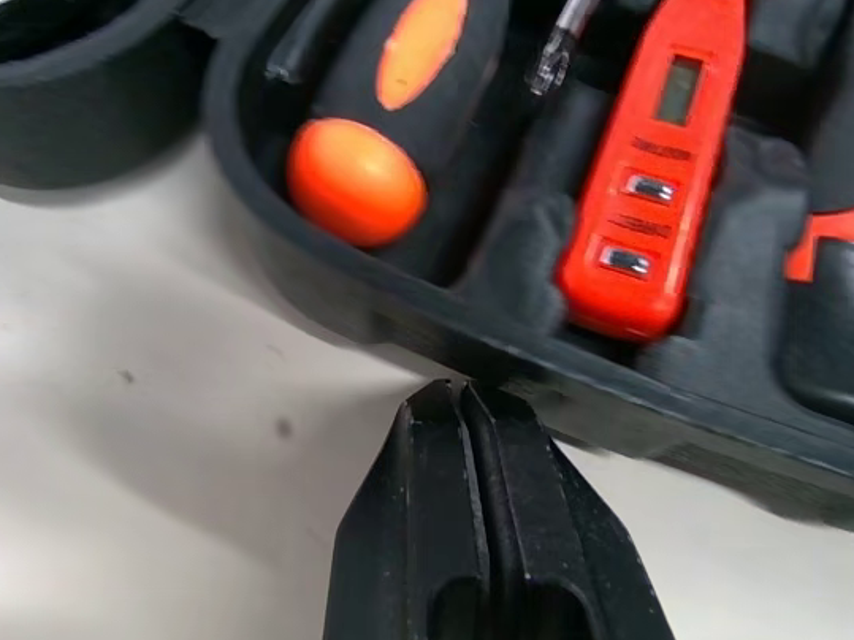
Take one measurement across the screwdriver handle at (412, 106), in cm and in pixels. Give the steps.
True size ≈ 2.3 cm
Endpoints: (333, 67), (463, 132)
Size in pixels = √((463 - 333)² + (132 - 67)²) = 145 px
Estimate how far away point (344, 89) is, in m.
0.093
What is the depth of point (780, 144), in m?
0.100
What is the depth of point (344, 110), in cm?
9.2
